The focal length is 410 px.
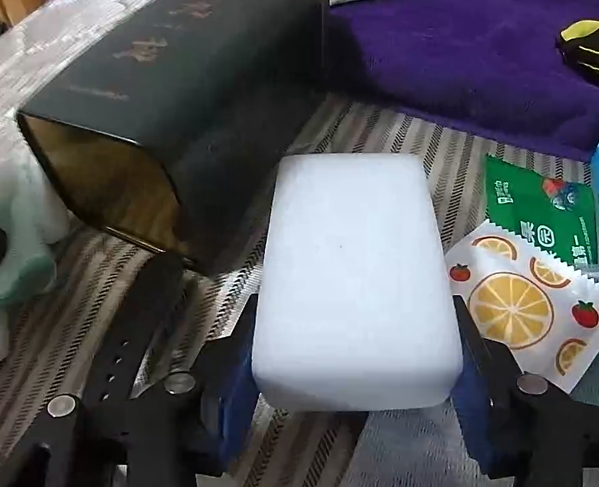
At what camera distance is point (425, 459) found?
0.334ft

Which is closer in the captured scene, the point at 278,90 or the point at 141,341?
the point at 141,341

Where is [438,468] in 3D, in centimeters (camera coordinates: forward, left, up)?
(10.0, -3.7, -6.6)

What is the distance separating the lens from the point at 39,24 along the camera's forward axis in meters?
0.311

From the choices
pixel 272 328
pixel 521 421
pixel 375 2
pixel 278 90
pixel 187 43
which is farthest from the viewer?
pixel 375 2

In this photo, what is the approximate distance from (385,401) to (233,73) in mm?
104

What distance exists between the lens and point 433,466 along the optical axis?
0.100m

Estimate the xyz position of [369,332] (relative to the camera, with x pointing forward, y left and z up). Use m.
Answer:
(0.095, -0.016, -0.021)

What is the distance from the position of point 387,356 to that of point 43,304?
0.448 ft

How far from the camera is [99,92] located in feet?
0.368

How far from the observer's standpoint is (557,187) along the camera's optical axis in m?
0.156

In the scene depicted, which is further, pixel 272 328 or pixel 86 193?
pixel 86 193

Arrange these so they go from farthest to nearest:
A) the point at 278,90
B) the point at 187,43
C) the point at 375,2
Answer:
the point at 375,2 > the point at 278,90 > the point at 187,43

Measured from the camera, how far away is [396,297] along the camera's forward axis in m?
0.100

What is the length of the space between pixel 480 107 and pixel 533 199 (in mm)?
50

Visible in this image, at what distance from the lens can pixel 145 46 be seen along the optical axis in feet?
0.413

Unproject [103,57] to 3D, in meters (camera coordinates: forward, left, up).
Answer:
(0.125, 0.073, 0.064)

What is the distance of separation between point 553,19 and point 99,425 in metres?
0.359

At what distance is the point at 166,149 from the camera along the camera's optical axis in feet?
0.335

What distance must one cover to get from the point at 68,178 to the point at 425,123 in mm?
161

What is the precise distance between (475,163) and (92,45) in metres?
0.171

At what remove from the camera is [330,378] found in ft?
0.301

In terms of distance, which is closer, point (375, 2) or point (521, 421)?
point (521, 421)
